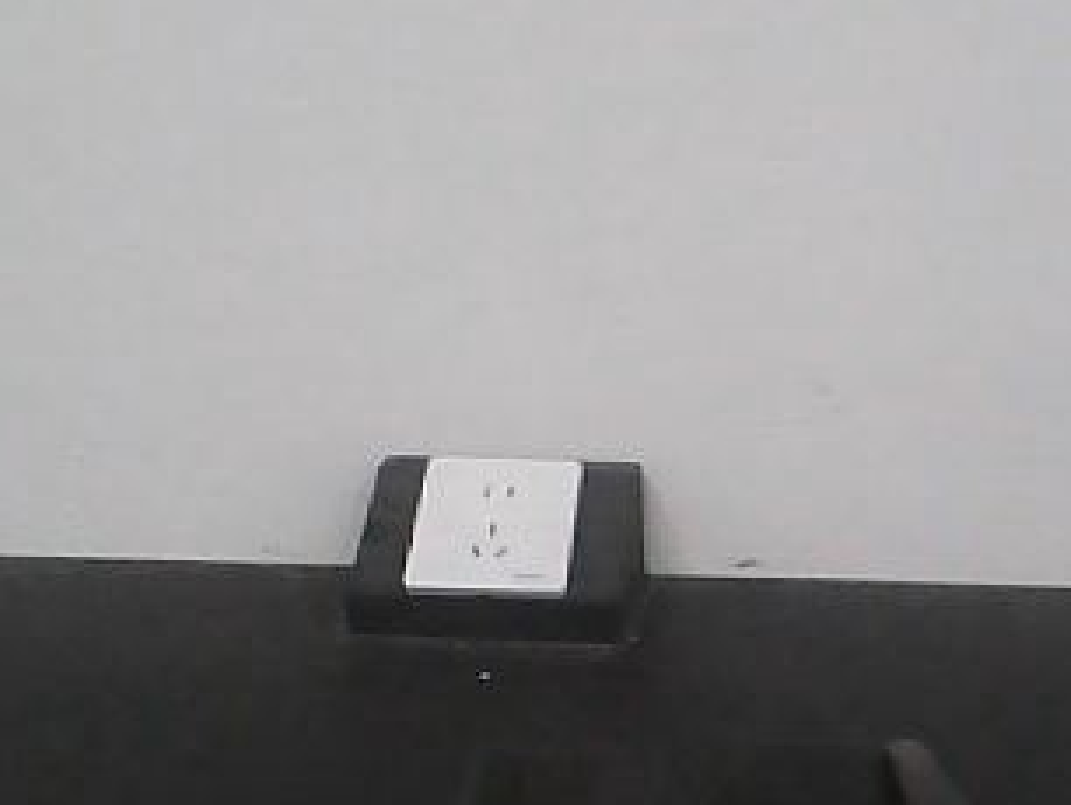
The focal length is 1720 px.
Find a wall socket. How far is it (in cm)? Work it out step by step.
Position in the image: (495, 523)
Endpoints: (413, 522), (574, 529)
Size in pixels = sqrt((574 - 413)**2 + (529 - 522)**2) = 161 px
True size ~ 8.4 cm
Distance = focal length * true size / size in pixels = 1720 * 8.4 / 161 = 89.7 cm
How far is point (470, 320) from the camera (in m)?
0.908
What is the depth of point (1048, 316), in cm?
88.1
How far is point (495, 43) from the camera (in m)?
0.861
